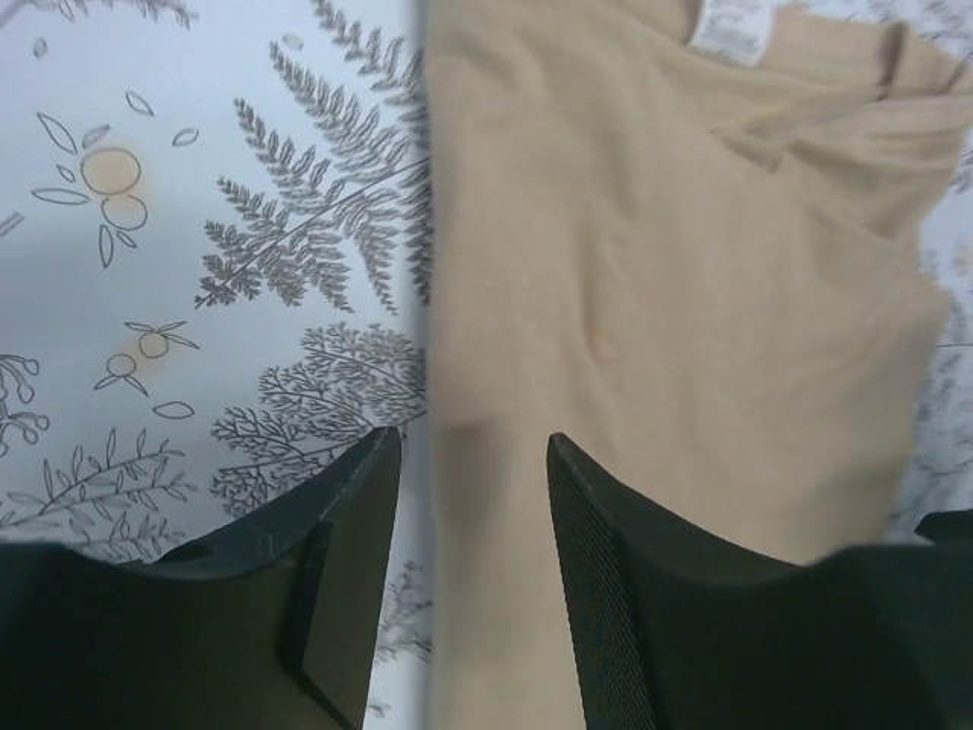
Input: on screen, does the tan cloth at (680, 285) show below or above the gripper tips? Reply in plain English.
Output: In the picture, the tan cloth at (680, 285) is above the gripper tips.
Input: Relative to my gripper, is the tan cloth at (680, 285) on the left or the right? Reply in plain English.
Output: With respect to the fingers, the tan cloth is located on the right.
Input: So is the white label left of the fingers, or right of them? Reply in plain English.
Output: For alignment with the white label, the direction of travel is right.
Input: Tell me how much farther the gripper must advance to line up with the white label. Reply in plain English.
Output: Measured along the approach axis, the fingertips are short of the white label by 147 mm.
